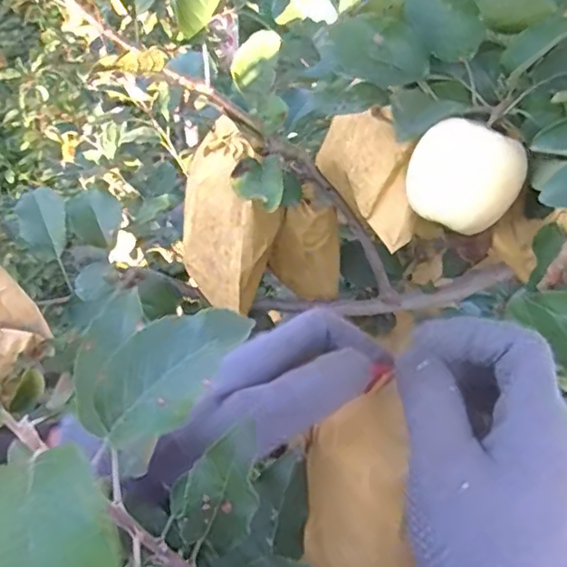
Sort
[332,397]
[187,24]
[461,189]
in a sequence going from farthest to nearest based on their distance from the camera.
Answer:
[187,24]
[461,189]
[332,397]

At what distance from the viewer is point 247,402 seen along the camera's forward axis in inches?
10.00

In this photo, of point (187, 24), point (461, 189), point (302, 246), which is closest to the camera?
point (461, 189)

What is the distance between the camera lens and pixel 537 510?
0.722 ft

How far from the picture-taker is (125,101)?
0.767 meters

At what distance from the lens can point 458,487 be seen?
0.221 meters

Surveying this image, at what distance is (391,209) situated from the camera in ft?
1.387

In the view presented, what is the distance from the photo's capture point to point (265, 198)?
39.0cm

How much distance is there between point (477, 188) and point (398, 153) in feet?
0.201

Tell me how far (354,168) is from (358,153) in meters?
0.011

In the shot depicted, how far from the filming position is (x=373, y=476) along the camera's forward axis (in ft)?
0.911

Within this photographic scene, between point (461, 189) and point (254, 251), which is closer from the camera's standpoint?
point (461, 189)

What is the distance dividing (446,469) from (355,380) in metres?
0.053

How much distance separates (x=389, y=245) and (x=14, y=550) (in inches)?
13.71

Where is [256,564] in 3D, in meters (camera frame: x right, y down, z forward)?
(-0.011, 0.106, 0.233)

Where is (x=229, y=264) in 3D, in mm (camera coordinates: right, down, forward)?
(-40, -14, 436)

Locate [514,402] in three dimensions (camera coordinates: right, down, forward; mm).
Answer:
(88, 45, 240)

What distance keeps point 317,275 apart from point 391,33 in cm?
22.2

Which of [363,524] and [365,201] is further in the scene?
[365,201]

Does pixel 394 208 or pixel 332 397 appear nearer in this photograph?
pixel 332 397

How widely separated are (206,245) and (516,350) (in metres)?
0.251

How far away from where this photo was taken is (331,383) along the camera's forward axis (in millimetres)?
262

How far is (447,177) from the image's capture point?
37.7 cm
